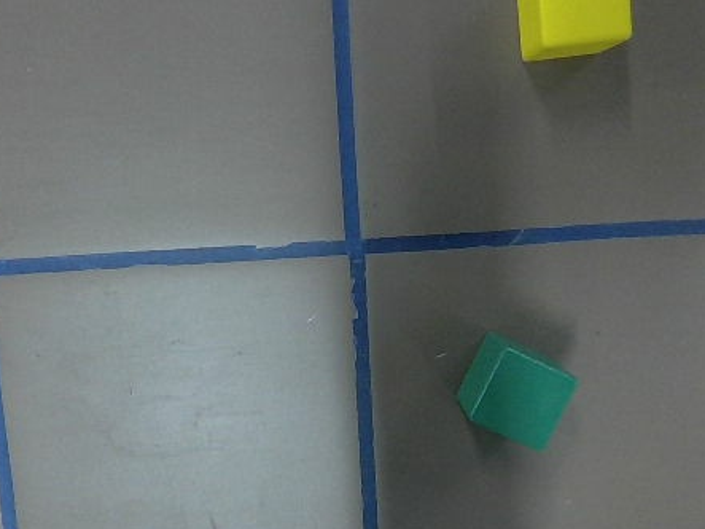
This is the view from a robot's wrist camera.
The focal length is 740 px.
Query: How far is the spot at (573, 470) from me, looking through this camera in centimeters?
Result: 49.2
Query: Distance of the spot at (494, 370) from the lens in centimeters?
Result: 43.1
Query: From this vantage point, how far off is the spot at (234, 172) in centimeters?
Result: 46.2
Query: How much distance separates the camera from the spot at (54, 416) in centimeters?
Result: 47.6
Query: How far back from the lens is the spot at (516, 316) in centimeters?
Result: 47.9
